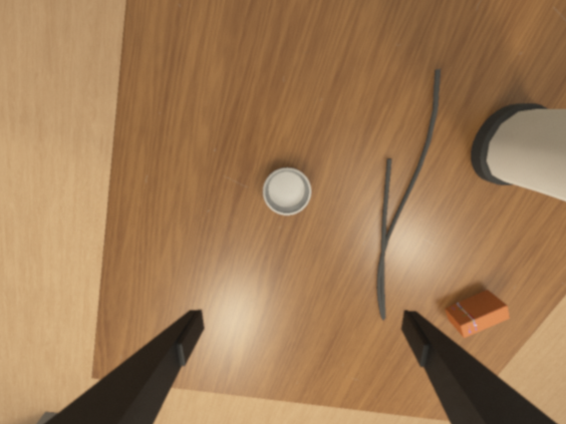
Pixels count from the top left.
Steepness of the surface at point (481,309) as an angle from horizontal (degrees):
90
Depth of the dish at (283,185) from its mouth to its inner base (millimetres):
10
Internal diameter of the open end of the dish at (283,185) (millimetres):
50
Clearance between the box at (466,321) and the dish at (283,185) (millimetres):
283
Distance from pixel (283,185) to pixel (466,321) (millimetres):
322
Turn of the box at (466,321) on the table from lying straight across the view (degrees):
27
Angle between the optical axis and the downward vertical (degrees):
19
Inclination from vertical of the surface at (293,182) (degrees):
90
